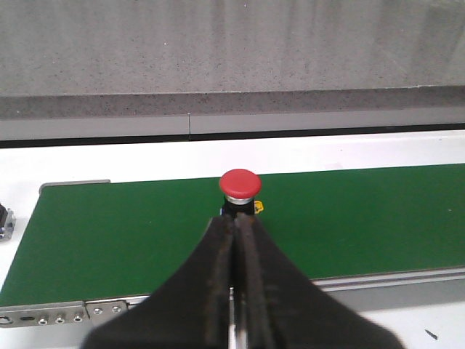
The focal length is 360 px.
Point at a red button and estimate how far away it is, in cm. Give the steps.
Position in the image: (240, 183)
Opposite edges: (219, 183), (261, 183)
Apparent span = 261 - 219 = 42 px
Real span ≈ 3.5 cm
Depth = focal length * real span / apparent span = 360 * 3.5 / 42 = 30.0 cm
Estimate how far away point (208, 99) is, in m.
0.546
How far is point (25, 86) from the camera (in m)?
0.530
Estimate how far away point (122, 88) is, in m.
0.536
